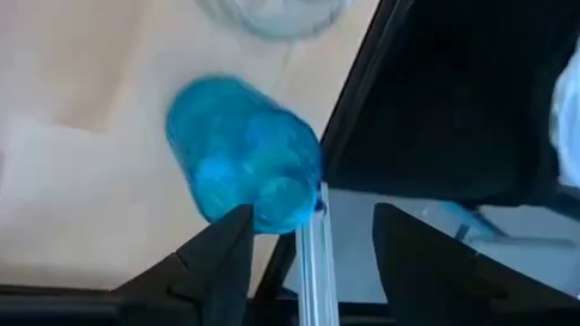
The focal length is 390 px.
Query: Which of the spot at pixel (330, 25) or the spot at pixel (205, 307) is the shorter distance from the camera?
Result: the spot at pixel (205, 307)
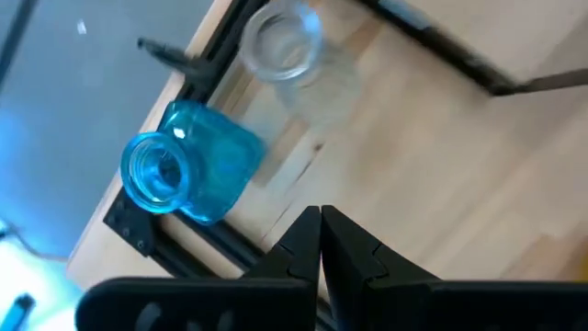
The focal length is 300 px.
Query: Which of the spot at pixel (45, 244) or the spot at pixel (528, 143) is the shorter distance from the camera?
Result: the spot at pixel (528, 143)
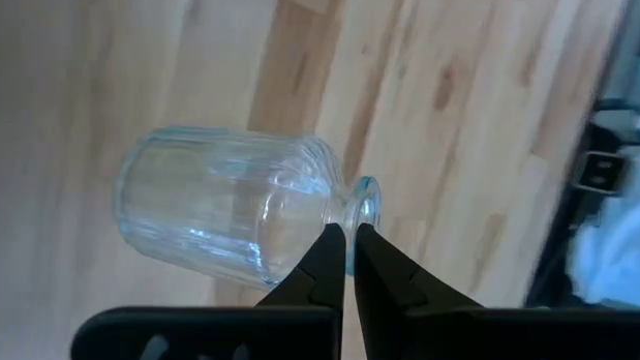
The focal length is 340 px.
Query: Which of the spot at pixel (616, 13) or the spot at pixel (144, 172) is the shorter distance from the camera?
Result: the spot at pixel (144, 172)
